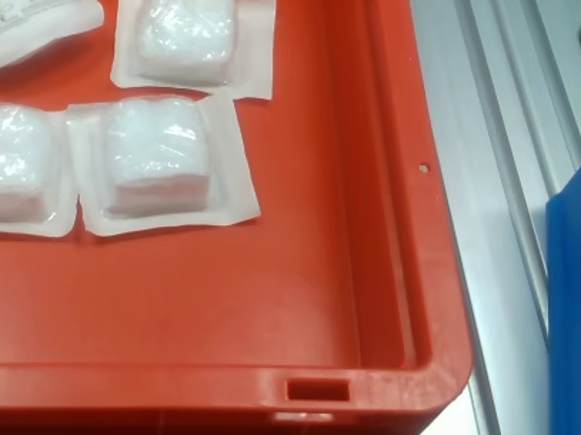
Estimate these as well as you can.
What distance separates point x=124, y=400 from the camera?
=> 11.6 inches
Report the depth value at point x=129, y=301.
=> 15.3 inches
How distant is point x=199, y=9 from point x=124, y=400?
=> 8.8 inches
